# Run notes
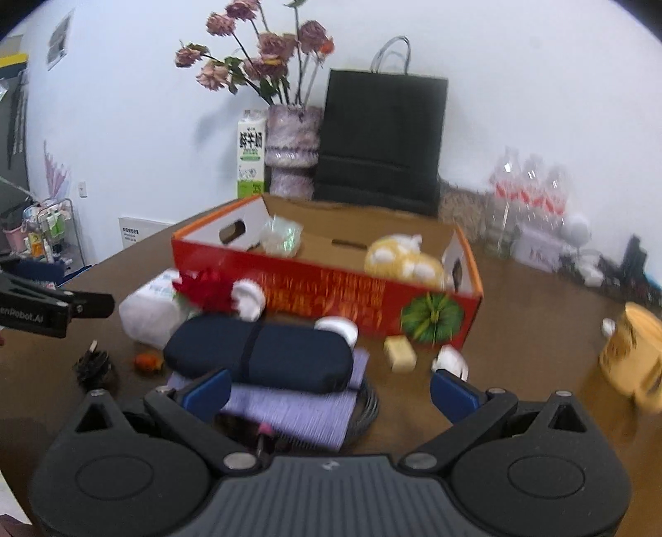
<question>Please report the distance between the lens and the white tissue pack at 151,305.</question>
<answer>0.248 m</answer>
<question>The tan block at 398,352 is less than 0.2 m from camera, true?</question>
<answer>nope</answer>
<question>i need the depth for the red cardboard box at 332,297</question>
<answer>0.285 m</answer>
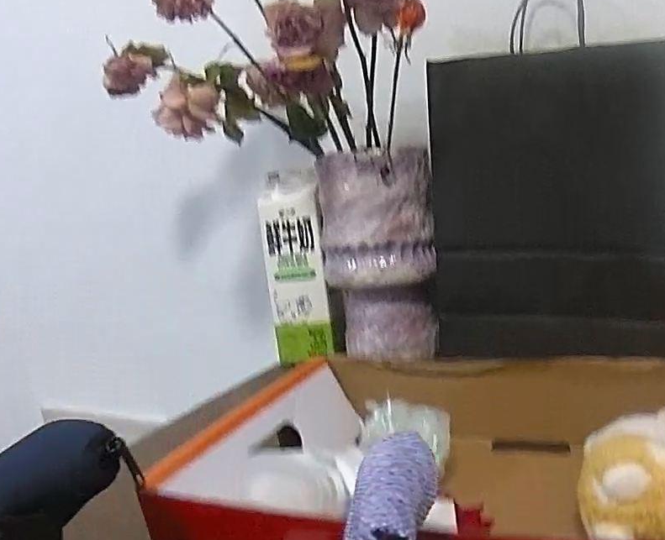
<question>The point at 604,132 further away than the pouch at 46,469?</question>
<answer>yep</answer>
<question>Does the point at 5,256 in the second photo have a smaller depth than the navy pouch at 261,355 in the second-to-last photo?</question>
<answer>nope</answer>
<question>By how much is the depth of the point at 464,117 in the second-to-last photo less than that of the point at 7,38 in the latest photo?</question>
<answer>0.593 m</answer>
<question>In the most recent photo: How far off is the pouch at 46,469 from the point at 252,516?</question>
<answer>0.094 m</answer>
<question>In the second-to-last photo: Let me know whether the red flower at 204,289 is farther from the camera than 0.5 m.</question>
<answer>nope</answer>
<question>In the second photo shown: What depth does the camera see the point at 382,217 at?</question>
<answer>0.642 m</answer>
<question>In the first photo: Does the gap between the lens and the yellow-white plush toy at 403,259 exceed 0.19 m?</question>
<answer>yep</answer>
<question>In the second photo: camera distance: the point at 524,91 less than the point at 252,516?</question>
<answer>nope</answer>
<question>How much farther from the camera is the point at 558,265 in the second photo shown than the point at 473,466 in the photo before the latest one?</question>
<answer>0.511 m</answer>
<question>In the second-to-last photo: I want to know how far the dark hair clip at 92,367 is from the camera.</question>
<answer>0.202 m</answer>
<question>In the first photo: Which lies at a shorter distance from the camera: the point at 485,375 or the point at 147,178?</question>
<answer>the point at 485,375</answer>
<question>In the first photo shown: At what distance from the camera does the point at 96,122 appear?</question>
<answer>0.911 m</answer>
